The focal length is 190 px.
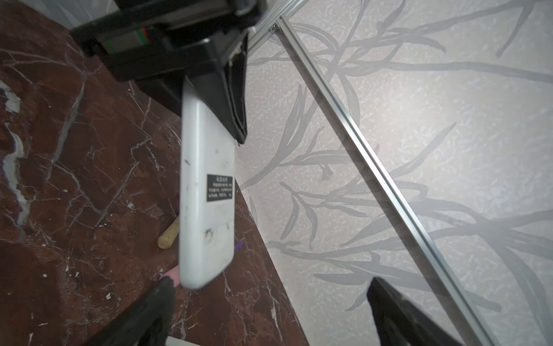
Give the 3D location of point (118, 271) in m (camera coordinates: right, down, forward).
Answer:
(-0.198, 0.120, 0.257)

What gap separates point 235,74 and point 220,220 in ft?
0.341

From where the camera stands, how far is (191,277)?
4.65 inches

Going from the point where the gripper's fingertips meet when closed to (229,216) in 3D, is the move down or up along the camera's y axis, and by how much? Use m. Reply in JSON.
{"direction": "up", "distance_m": 0.019}

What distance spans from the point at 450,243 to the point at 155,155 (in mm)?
711

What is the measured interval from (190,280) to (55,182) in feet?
0.868

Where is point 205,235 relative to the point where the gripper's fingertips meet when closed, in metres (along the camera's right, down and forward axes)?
(-0.039, -0.014, 0.030)

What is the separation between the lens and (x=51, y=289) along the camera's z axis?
20.0 centimetres

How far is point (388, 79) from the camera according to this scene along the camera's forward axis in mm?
545

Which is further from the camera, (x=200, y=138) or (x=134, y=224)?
(x=134, y=224)

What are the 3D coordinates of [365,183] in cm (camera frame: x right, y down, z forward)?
(27.3, 2.5, 55.1)

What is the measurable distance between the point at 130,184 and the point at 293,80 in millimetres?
544

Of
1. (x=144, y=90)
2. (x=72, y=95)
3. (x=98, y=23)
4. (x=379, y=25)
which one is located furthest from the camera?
(x=379, y=25)

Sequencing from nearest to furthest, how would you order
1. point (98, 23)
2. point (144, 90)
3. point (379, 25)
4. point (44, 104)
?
point (98, 23) < point (144, 90) < point (44, 104) < point (379, 25)

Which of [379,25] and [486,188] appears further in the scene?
[379,25]

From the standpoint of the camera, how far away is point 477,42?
0.477 m

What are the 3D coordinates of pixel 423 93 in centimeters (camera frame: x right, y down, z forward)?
(40.7, -20.0, 51.2)

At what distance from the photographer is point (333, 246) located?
1.879ft

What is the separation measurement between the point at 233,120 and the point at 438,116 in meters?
0.588

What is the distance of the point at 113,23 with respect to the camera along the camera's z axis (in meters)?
0.094

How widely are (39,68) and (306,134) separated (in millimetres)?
575

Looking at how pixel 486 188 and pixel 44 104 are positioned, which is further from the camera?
pixel 486 188

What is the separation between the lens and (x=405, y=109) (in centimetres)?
52.4

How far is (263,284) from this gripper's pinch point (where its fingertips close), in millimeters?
459

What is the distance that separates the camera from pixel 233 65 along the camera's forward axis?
14.5 centimetres

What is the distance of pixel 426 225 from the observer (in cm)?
49.2

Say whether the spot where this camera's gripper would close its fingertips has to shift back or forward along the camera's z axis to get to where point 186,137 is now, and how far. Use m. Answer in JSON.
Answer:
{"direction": "forward", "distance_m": 0.027}
